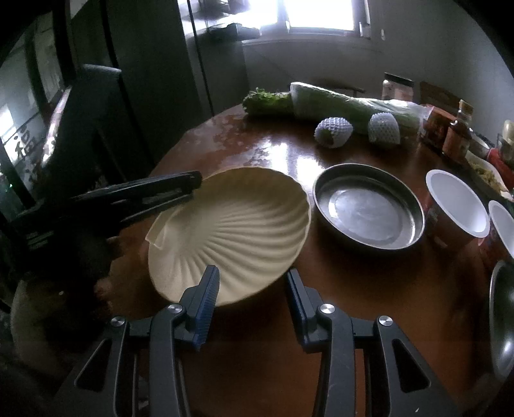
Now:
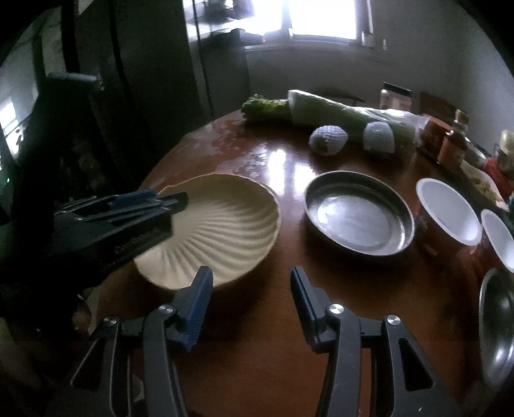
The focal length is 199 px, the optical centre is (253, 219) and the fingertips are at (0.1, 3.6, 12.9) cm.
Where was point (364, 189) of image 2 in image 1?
[373, 181]
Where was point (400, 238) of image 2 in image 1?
[411, 231]
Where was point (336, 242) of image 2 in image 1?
[348, 237]
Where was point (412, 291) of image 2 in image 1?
[424, 286]
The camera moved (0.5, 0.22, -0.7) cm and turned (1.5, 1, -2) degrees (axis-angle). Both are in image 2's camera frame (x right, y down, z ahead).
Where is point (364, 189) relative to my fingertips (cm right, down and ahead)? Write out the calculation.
Match in image 1: (373, 181)
Lens distortion: too large to triangulate
Estimated depth ≈ 23.9 cm
Right of the camera ≈ 15.2 cm
Down from the camera ≈ -4.1 cm
Offset = (right, down, depth) - fingertips = (15.2, -4.1, 23.9) - (0.1, 3.6, 12.9) = (15.1, -7.7, 11.0) cm
Would closing now pinch that exact spot? no
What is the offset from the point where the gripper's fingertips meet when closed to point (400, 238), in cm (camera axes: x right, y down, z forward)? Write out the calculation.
Match in image 1: (411, 231)
Lens distortion: too large to triangulate
Estimated depth ≈ 18.1 cm
Right of the camera ≈ 16.9 cm
Down from the camera ≈ 2.2 cm
Offset = (right, down, depth) - fingertips = (16.9, 2.2, 18.1) - (0.1, 3.6, 12.9) = (16.8, -1.4, 5.2) cm
Would closing now pinch that exact spot? no
